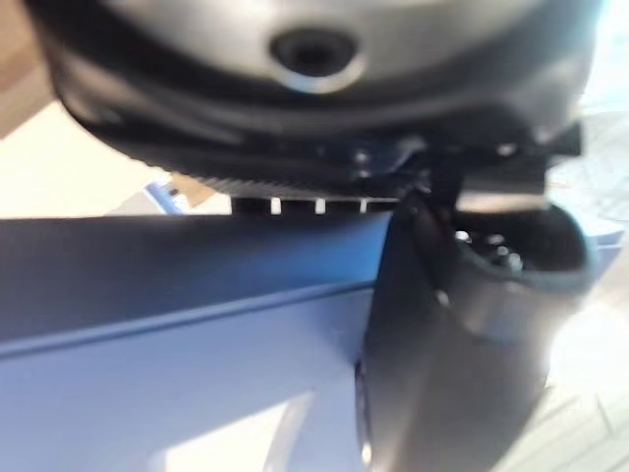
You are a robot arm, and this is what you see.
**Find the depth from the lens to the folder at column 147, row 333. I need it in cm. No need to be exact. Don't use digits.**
Six centimetres

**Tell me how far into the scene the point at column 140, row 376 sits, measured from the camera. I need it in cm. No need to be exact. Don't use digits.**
Six centimetres

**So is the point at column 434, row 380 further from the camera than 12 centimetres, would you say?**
No

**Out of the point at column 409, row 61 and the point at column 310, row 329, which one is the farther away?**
The point at column 310, row 329

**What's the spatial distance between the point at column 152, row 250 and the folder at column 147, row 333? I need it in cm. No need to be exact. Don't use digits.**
Two centimetres

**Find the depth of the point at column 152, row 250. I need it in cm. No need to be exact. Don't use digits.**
Seven centimetres

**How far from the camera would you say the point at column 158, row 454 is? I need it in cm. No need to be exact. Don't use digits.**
Eight centimetres

